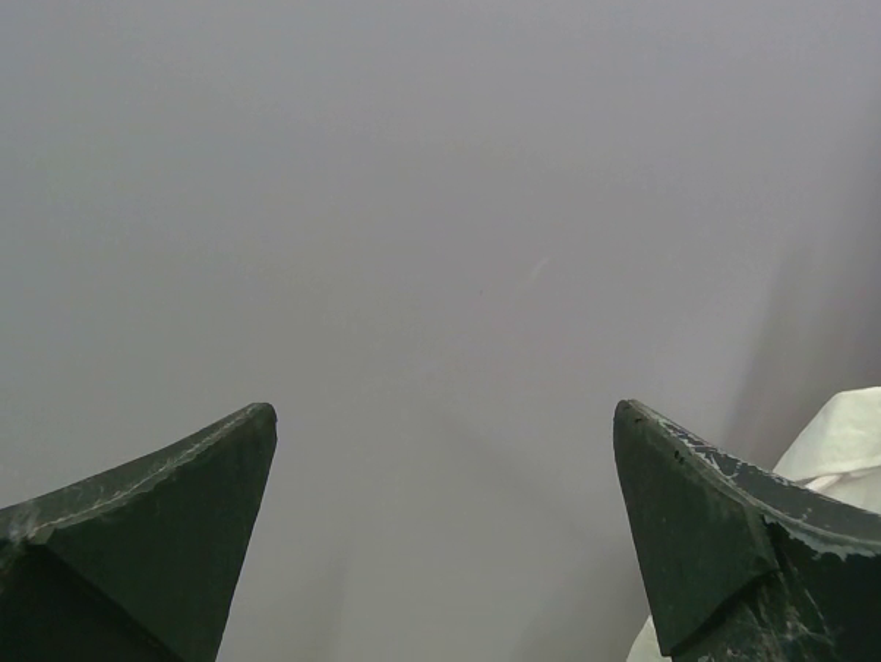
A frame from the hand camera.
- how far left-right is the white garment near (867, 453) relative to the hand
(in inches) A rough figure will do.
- To line the gripper up with the white garment near (867, 453), it needs to move 8 in to the right.
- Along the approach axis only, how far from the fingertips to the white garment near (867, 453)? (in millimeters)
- The remaining forward travel before the fingers are even with the white garment near (867, 453) is 63 mm.
